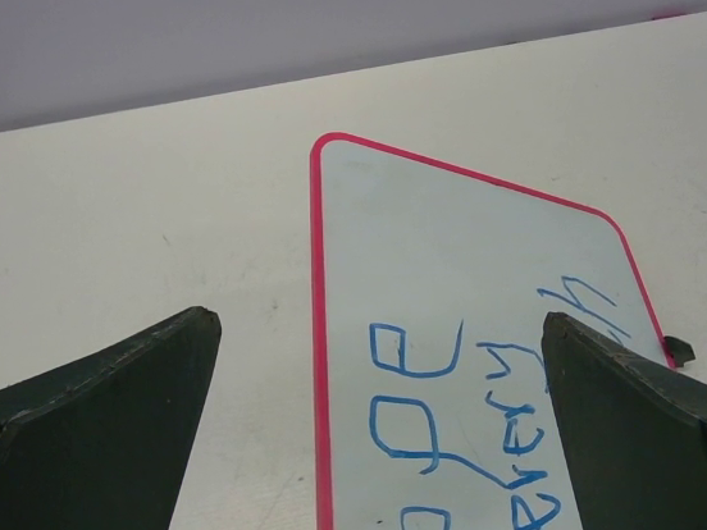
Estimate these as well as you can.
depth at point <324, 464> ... 25 centimetres
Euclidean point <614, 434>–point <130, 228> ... 52 centimetres
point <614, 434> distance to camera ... 10 centimetres
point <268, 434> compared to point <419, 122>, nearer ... Point <268, 434>
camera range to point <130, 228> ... 55 centimetres
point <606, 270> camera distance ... 41 centimetres
